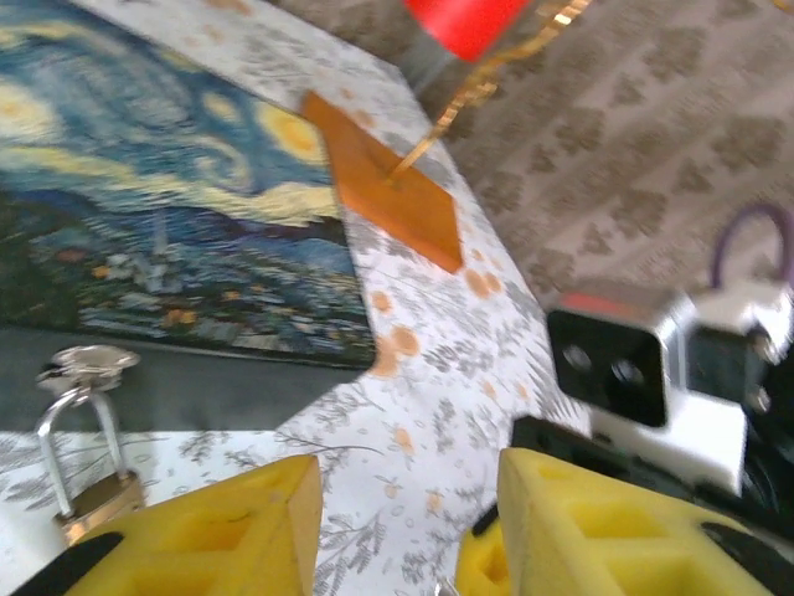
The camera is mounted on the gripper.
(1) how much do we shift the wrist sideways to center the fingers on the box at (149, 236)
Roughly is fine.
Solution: From here, 10 cm to the left.
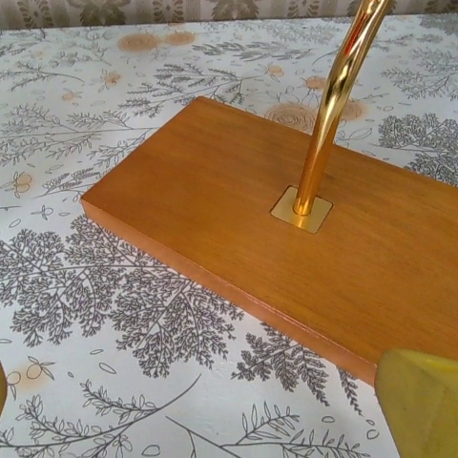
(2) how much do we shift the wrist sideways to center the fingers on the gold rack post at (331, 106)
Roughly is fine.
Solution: From here, 6 cm to the right.
